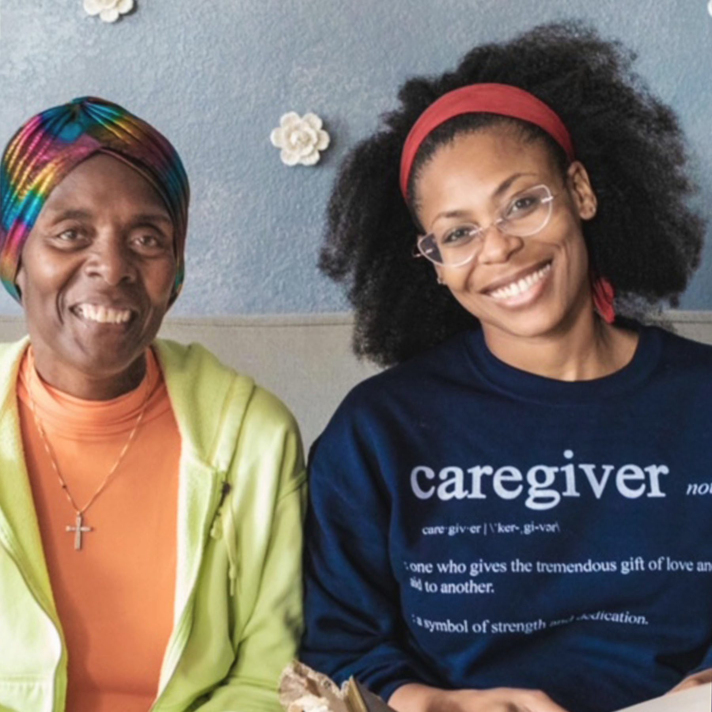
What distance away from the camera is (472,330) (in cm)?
173

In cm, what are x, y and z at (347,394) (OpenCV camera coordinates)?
(-1, 5, 169)

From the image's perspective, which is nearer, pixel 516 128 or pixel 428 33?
pixel 516 128

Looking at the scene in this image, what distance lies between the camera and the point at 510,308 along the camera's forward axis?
61.7 inches

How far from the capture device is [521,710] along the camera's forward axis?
142 cm

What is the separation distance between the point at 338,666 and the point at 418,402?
333mm

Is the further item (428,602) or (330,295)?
(330,295)

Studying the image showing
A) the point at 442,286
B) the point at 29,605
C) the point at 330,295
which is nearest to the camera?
the point at 29,605

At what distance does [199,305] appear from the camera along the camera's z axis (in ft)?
6.99

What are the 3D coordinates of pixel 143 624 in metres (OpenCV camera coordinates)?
(-0.25, 0.31, 1.52)

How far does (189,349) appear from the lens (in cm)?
169

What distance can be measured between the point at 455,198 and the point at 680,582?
52 centimetres

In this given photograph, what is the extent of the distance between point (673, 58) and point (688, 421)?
2.61 ft

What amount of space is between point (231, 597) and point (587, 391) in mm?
493

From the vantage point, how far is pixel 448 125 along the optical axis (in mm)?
1617

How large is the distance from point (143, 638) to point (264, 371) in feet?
1.74

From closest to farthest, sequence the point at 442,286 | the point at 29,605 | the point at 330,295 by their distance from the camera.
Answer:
the point at 29,605 → the point at 442,286 → the point at 330,295

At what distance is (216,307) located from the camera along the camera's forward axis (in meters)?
2.13

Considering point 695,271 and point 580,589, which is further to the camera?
point 695,271

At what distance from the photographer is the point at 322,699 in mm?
1310

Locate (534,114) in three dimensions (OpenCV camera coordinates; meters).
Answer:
(0.22, -0.30, 1.62)

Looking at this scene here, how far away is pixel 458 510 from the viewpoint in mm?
1546

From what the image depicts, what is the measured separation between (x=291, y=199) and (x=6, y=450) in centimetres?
76
